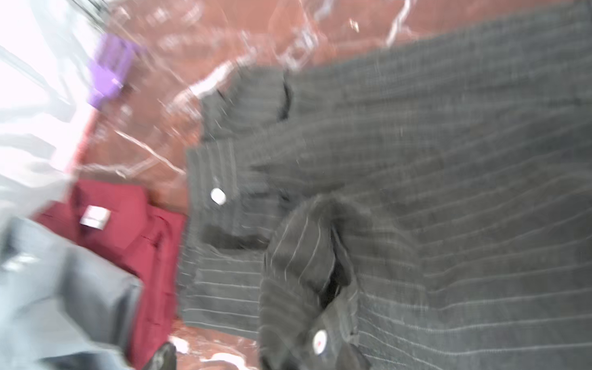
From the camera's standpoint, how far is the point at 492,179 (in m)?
0.216

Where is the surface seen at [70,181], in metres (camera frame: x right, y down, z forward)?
(-0.338, -0.006, 0.360)

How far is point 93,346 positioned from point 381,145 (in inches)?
10.88

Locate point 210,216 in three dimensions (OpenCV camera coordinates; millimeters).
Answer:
(-84, 29, 255)

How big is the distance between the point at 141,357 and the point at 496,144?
34.9 centimetres

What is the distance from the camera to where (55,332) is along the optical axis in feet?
0.593

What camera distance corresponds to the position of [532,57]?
234 millimetres

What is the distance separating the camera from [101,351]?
7.67 inches

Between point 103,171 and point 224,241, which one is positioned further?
point 103,171

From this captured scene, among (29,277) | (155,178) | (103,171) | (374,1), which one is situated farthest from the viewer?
(103,171)

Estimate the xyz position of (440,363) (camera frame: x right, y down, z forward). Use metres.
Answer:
(0.091, 0.108, 0.186)

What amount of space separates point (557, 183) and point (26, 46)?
0.641m

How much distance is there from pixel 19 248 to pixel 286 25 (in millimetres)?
396

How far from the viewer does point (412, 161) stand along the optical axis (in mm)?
233

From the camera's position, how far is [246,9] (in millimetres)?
341

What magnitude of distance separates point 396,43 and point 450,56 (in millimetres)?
49

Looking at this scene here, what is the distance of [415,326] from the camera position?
0.189m

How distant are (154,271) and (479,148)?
301mm

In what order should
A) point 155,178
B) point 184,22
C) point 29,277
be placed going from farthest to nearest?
1. point 184,22
2. point 155,178
3. point 29,277

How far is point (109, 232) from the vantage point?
11.21 inches

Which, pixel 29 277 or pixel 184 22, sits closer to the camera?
pixel 29 277

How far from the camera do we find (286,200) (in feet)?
0.793

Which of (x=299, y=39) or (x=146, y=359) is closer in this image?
(x=146, y=359)
